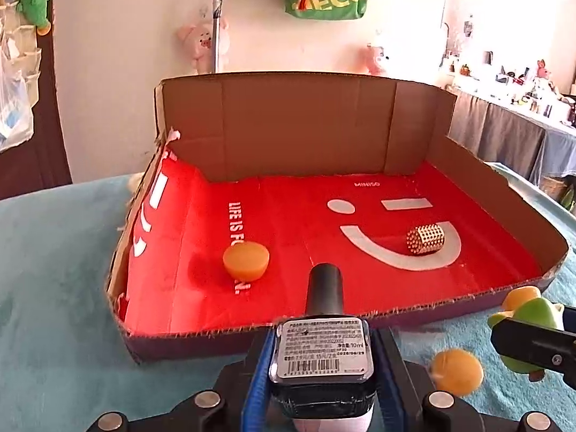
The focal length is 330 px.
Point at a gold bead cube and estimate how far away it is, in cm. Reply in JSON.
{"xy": [424, 240], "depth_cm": 30.2}
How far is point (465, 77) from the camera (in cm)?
142.7
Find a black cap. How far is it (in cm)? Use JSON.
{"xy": [325, 288], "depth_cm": 14.0}
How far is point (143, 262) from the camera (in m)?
0.23
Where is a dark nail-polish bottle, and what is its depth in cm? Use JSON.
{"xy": [321, 366], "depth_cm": 10.1}
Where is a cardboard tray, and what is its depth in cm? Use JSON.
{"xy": [555, 244], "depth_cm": 25.4}
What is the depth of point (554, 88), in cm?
150.4
